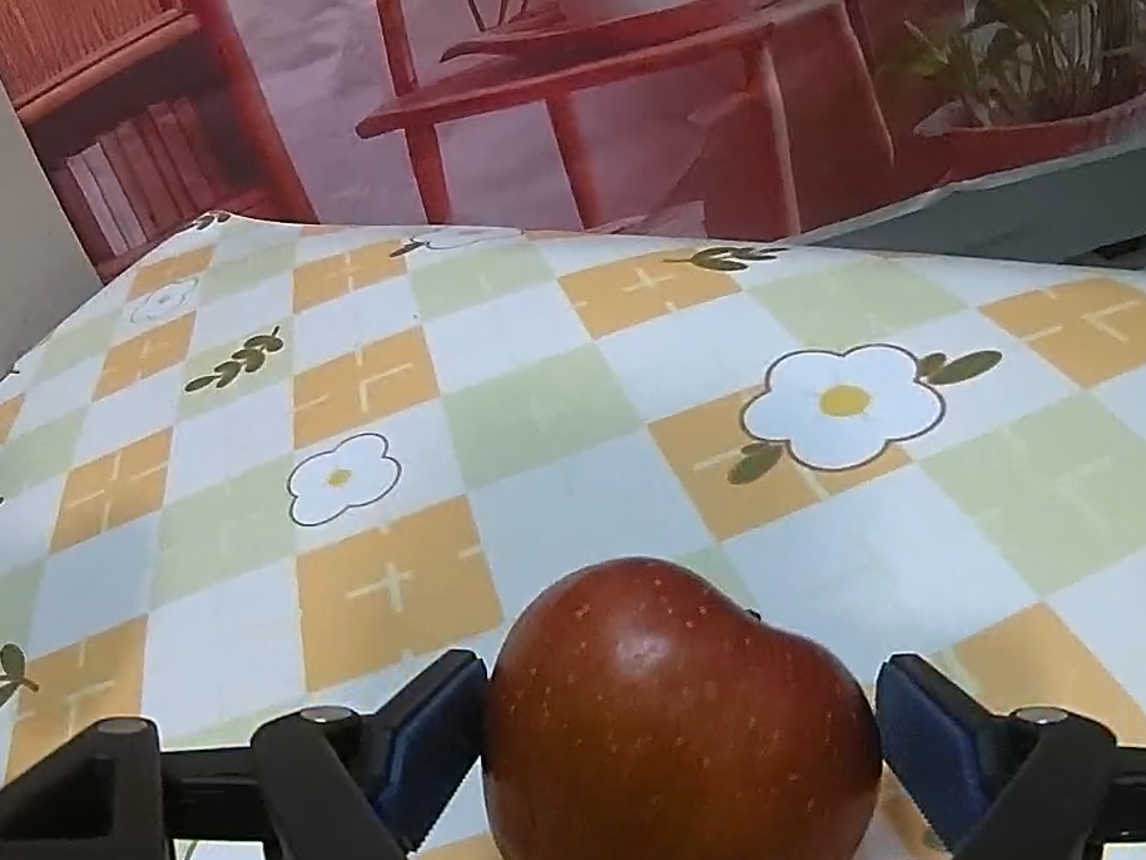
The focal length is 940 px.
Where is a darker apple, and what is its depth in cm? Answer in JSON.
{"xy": [676, 737], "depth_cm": 11.5}
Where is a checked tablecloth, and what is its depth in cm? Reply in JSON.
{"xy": [1058, 493], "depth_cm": 21.6}
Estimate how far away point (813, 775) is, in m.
0.118
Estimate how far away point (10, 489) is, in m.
0.335
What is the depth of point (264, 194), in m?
0.722
